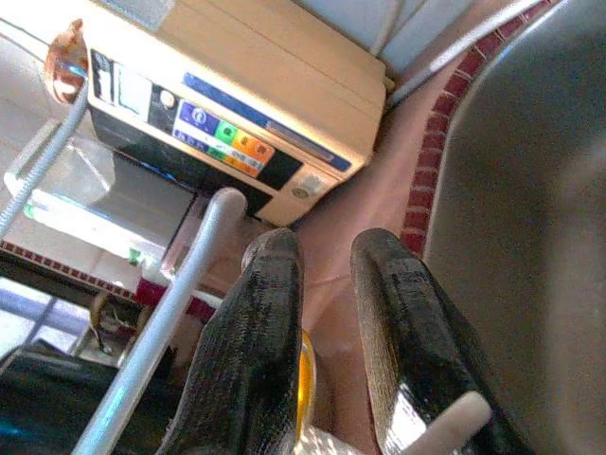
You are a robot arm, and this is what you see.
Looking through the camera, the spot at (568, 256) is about 30.5 centimetres away.
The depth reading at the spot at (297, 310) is 6.8 centimetres.
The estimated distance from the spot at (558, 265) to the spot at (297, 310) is 31.7 centimetres.
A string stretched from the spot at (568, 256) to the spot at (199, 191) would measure 41.1 centimetres.
